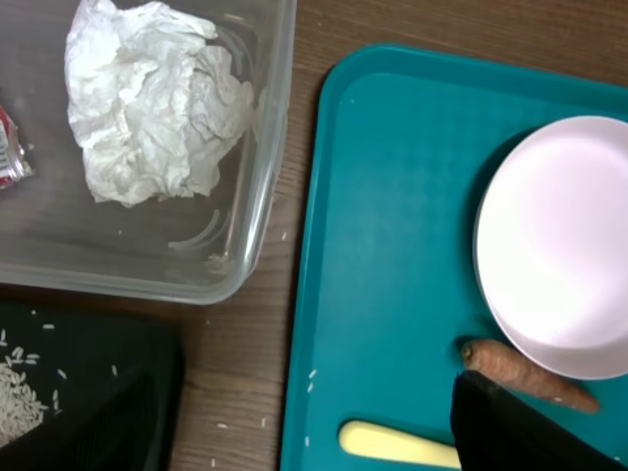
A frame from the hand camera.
What's the range from the camera to the surface at x=156, y=370? I need it in centimetres.
26.8 cm or so.

how much deeper in the frame is the surface at x=580, y=111 than the surface at x=52, y=374
I need it in centimetres.
About 6.6 cm.

how far is it the surface at x=156, y=370 to the surface at x=52, y=374
I need it in centimetres.
About 6.2 cm, straight-line.

What's the depth to the surface at x=191, y=157? I need it in centimetres.
It's roughly 23.5 cm from the lens.

Depth to the surface at x=264, y=271, please. I need it in centimetres.
Maybe 28.5 cm.

Does the surface at x=452, y=174 lie beyond 20 cm of the camera? True or false?
True

